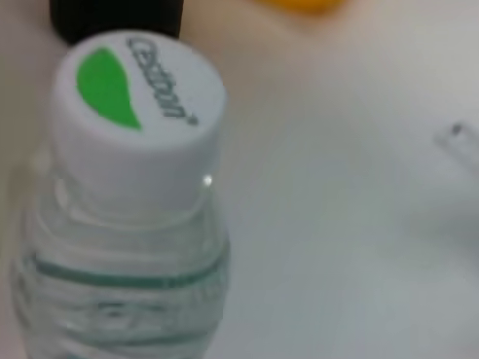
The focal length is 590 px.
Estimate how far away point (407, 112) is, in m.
0.41
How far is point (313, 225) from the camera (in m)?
0.33
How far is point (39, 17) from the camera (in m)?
0.37
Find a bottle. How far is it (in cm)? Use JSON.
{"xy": [83, 16], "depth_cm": 34.4}
